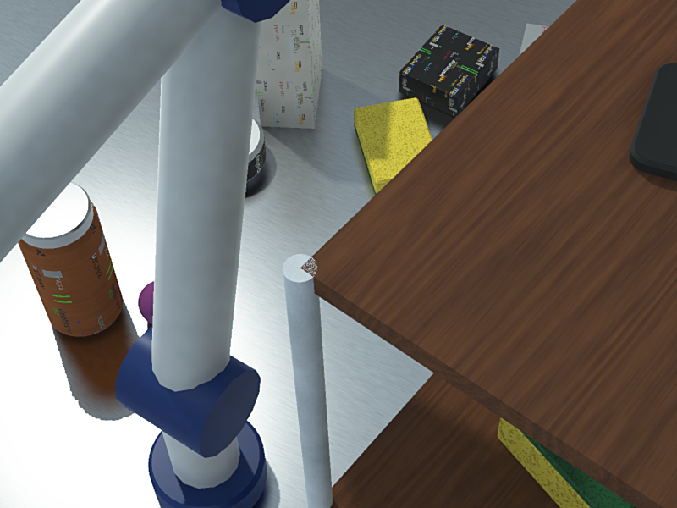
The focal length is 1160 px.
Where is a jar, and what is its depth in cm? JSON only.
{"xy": [73, 265], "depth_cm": 99.2}
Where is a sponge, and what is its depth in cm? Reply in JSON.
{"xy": [390, 137], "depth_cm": 118.9}
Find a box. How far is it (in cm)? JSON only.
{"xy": [448, 70], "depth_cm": 123.8}
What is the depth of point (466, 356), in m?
0.485
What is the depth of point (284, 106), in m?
1.210
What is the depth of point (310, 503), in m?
0.693
